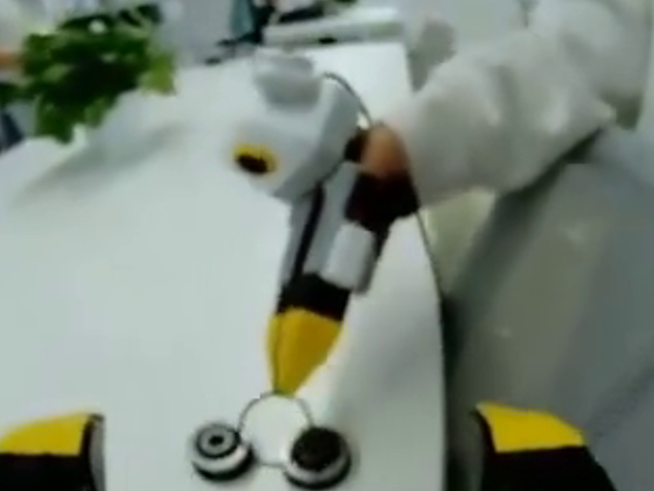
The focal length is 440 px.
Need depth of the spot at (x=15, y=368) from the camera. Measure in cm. The spot at (x=15, y=368) sits about 33.8 cm away.
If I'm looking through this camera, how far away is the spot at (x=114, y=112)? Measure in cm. The spot at (x=114, y=112) sits about 78.3 cm away.
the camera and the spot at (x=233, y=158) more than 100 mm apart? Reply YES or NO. YES
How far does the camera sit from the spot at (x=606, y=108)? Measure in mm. Roughly 247 mm from the viewpoint.
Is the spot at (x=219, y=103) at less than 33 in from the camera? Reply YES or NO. NO
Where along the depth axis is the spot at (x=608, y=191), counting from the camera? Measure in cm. It's 23.5 cm away.
